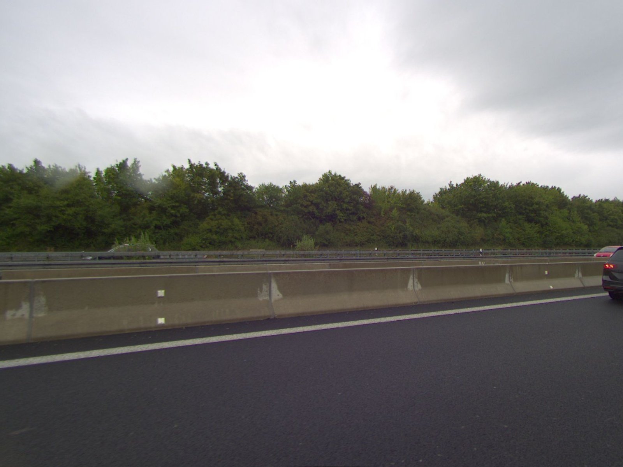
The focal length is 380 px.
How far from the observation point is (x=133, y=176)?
174ft

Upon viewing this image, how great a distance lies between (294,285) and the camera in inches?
286

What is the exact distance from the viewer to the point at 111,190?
52.5m

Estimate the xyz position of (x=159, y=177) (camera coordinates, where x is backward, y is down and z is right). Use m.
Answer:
(-51.83, -7.07, -19.93)

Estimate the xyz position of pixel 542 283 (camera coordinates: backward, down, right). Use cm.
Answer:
(-1093, 141, 684)

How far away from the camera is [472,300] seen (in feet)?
28.7

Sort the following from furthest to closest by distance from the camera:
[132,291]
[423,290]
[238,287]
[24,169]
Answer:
[24,169] > [423,290] > [238,287] > [132,291]

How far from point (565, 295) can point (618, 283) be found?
1.93 m

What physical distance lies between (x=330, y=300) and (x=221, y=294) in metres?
2.14

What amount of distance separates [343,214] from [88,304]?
5453 centimetres

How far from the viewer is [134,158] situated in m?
53.8

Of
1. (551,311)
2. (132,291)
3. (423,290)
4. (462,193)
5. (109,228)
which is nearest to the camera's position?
(132,291)

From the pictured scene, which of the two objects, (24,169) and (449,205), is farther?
(449,205)

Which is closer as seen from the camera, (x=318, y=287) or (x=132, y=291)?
(x=132, y=291)

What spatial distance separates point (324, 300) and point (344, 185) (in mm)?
55634

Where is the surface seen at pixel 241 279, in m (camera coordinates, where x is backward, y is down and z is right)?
(-6.92, 0.79, -1.24)

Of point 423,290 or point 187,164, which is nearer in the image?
point 423,290

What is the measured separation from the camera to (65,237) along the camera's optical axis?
1851 inches

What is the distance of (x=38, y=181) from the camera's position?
157 ft

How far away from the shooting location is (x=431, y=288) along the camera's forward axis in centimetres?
890

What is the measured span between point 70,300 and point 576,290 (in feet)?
39.2

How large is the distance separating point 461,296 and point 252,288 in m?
5.20

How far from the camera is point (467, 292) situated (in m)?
9.34
